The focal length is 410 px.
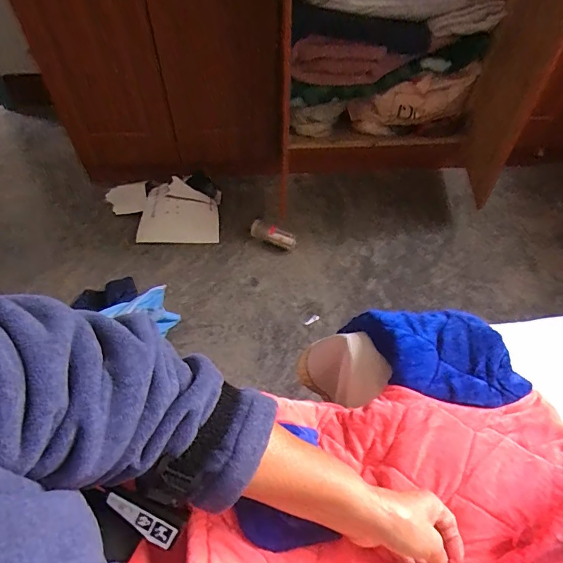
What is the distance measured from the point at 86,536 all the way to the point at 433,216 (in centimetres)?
134.8

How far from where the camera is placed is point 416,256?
127.1 cm

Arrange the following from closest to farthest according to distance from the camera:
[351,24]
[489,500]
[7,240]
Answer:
[489,500] → [351,24] → [7,240]

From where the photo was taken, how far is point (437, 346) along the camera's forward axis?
51.4 cm

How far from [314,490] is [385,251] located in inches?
41.05

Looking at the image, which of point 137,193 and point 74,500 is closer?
point 74,500

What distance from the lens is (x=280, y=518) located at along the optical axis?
1.209 ft

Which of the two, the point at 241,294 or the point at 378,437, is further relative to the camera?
the point at 241,294

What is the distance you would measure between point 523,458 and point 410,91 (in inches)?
49.80

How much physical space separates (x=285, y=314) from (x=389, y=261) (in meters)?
0.381

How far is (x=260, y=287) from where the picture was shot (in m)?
1.197

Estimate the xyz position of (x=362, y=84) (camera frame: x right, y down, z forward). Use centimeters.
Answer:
(26.8, -64.7, 134.7)

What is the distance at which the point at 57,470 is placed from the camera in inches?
9.49

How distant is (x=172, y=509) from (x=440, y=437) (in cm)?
28.9

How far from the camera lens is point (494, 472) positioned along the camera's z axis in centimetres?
43.2

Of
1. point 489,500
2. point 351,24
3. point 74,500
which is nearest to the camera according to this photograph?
point 74,500

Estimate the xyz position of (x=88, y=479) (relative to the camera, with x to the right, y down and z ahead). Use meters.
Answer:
(-0.121, 0.124, 0.258)

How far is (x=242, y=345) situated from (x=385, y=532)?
760 millimetres

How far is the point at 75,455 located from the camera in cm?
23.7

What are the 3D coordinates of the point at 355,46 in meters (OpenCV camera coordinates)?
(0.222, -0.704, 1.228)

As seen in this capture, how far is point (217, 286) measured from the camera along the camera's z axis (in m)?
1.205

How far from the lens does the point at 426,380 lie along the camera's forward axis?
0.479 metres
